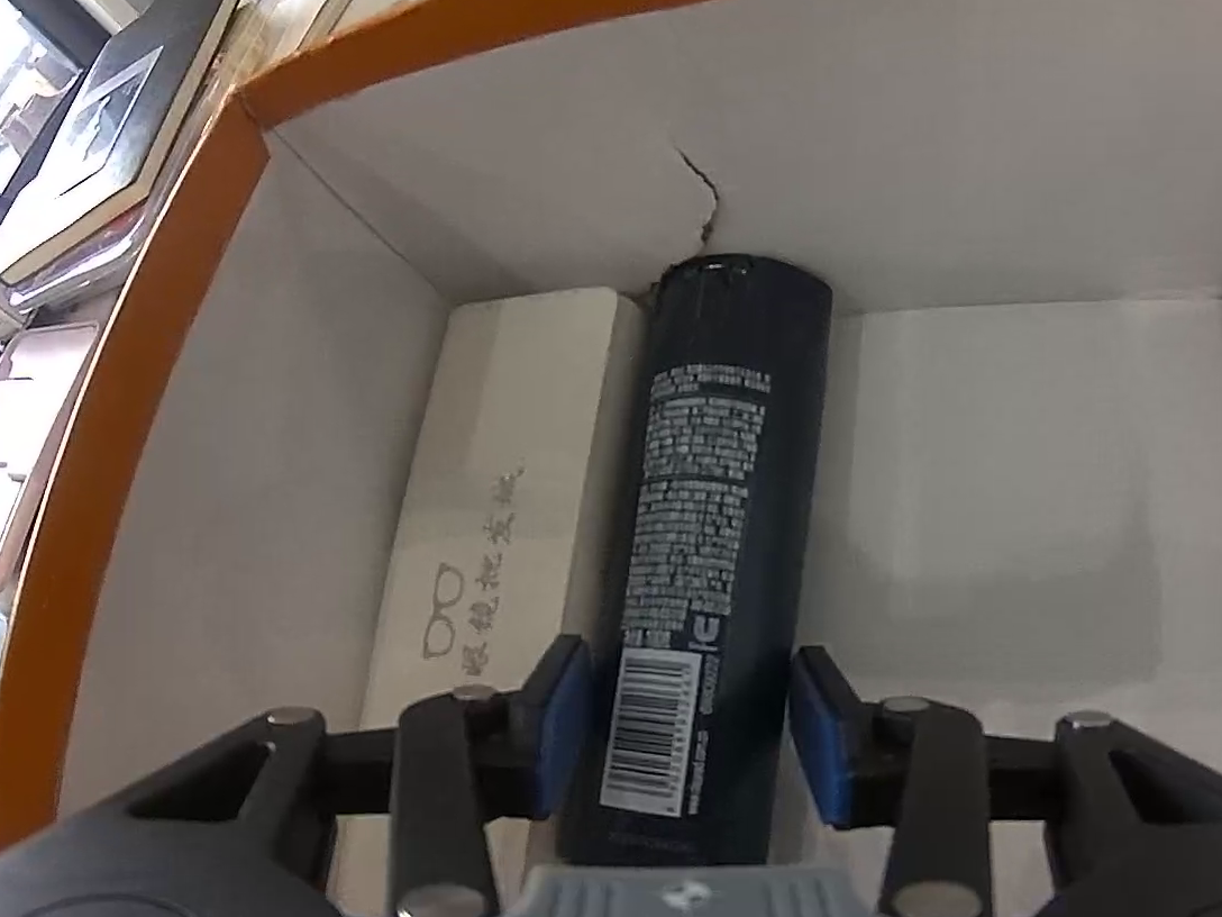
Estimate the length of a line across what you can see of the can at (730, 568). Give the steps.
Actual span ~ 3.7 cm
Opposite edges: (612, 552), (802, 578)
Span in pixels = sqrt((802 - 612)**2 + (578 - 552)**2) = 192 px
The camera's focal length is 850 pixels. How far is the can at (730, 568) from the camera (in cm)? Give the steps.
Depth = focal length * actual span / span in pixels = 850 * 3.7 / 192 = 16.4 cm
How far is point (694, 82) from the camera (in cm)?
14.0
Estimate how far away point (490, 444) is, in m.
0.181
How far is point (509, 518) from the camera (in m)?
0.172
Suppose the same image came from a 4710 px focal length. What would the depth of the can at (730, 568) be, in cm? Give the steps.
Depth = focal length * actual span / span in pixels = 4710 * 3.7 / 192 = 90.8 cm
